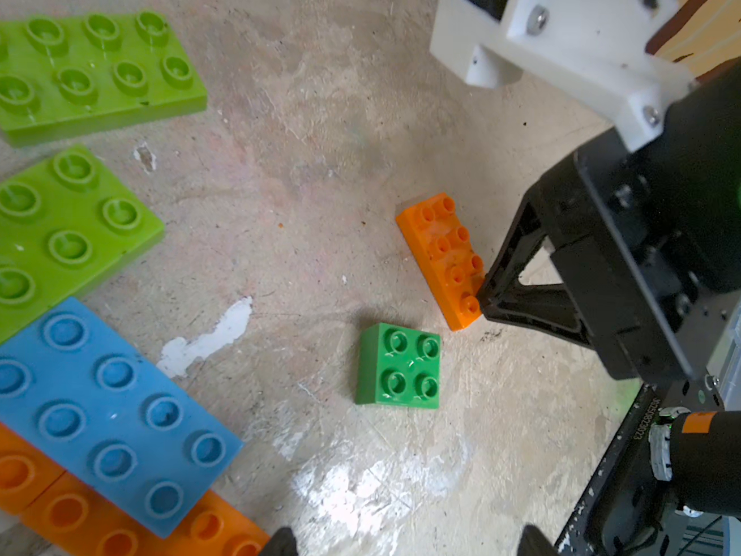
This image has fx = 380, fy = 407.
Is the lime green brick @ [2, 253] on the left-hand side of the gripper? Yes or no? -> Yes
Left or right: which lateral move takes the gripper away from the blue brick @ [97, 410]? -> right
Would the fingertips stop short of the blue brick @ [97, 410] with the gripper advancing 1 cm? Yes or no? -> Yes
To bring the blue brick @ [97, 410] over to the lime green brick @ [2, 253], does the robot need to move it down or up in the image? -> up
